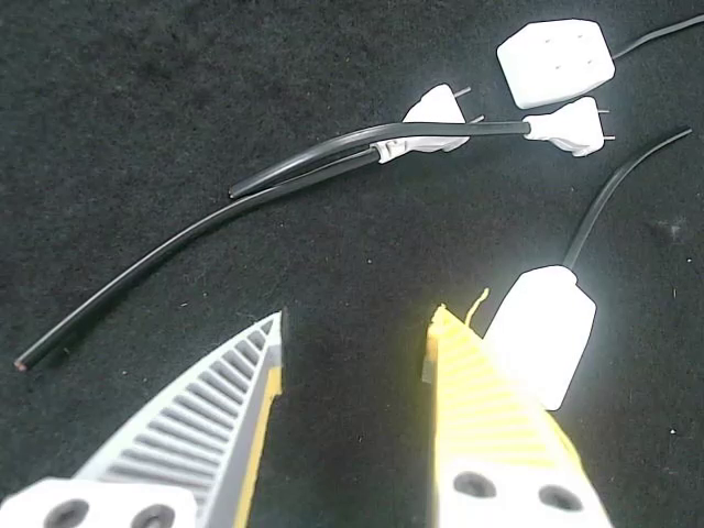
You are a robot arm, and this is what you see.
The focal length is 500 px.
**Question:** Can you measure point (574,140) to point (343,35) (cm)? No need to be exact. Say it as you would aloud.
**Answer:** Ten centimetres

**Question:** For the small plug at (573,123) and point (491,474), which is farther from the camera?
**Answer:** The small plug at (573,123)

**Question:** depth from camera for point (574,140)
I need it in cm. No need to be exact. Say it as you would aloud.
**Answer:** Twenty-one centimetres

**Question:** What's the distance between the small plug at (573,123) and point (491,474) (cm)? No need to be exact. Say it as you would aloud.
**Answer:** Seventeen centimetres

